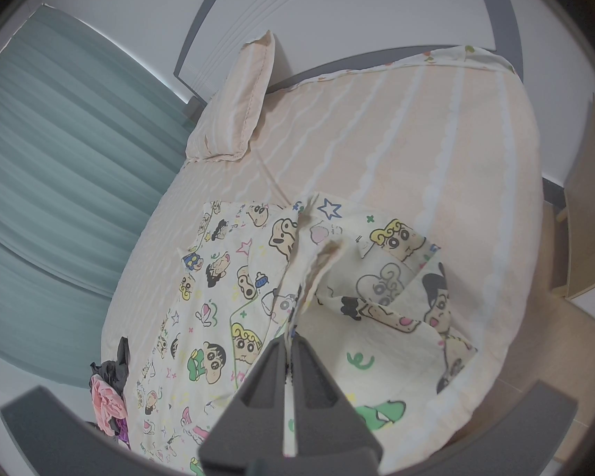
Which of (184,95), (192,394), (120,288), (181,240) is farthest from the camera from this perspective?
(184,95)

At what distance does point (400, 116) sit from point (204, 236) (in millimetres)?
401

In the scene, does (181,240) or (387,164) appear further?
(181,240)

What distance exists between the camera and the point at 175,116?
43.32 inches

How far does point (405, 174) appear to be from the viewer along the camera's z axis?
179mm

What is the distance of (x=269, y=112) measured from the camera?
19.15 inches

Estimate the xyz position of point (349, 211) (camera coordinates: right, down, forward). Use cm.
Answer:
(5.2, -2.7, 17.7)

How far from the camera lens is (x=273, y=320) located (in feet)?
0.583

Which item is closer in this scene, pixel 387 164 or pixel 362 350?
pixel 362 350

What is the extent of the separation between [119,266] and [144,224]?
0.429 meters

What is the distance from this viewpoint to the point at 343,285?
14.5 cm

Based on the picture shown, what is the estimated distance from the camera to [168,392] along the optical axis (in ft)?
0.649

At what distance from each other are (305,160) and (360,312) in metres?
0.245

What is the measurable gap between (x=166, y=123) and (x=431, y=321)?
69.97 inches

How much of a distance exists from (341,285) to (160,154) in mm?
1634

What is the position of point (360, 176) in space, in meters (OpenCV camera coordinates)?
(0.078, -0.075, 0.210)

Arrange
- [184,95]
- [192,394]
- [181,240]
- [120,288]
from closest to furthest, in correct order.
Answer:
[192,394]
[181,240]
[120,288]
[184,95]

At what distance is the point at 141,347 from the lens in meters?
0.324

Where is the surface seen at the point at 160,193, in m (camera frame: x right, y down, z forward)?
(-1.104, -0.375, 1.191)

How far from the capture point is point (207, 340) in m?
0.200

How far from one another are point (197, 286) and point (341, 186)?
272mm

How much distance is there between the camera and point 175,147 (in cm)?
119.0

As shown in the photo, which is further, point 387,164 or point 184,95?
point 184,95
